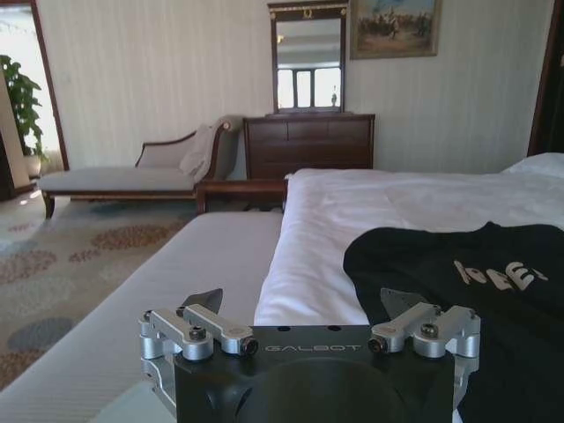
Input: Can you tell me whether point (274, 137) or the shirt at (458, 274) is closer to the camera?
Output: The shirt at (458, 274)
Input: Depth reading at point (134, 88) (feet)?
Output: 11.7 ft
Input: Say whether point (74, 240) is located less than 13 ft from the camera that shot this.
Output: Yes
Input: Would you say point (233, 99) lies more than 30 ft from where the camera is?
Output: No
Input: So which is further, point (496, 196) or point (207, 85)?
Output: Point (207, 85)
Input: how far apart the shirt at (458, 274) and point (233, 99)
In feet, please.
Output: 10.9 ft
